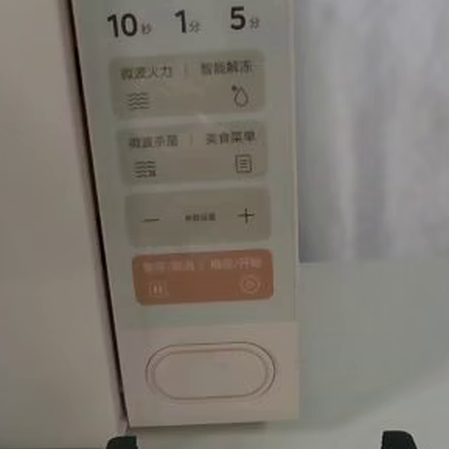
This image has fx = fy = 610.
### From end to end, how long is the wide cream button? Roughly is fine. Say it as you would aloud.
five centimetres

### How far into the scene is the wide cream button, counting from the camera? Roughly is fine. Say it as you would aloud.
twenty-seven centimetres

